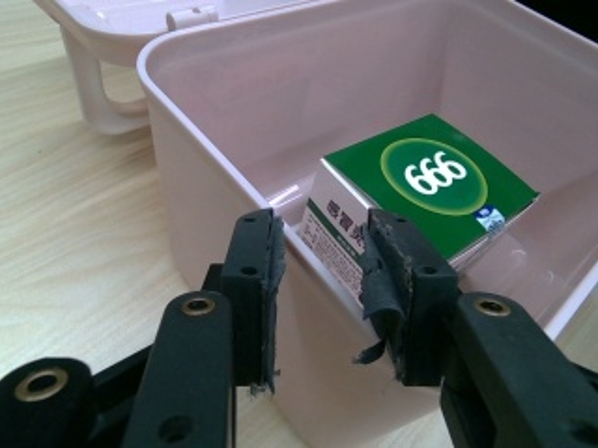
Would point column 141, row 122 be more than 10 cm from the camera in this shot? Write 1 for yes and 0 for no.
1
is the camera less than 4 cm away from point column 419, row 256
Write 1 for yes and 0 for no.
0
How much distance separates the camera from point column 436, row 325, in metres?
Its depth is about 0.077 m.
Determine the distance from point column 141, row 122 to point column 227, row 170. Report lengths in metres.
roughly 0.193 m
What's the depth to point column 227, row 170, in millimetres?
The camera is 100 mm from point column 227, row 170.
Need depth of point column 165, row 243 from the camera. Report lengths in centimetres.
24.2 cm, roughly.
